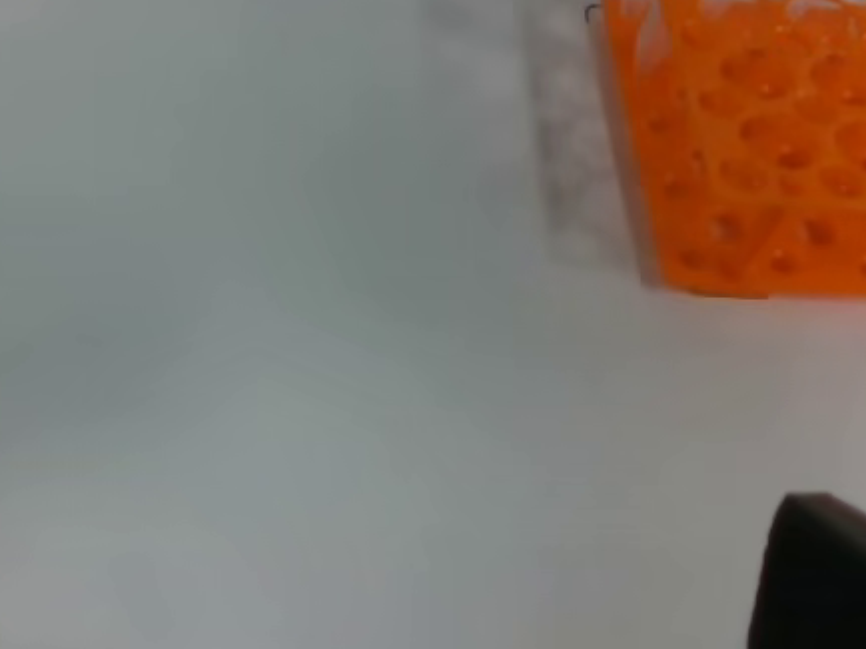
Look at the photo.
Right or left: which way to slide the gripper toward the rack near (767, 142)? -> right
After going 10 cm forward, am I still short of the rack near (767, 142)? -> yep
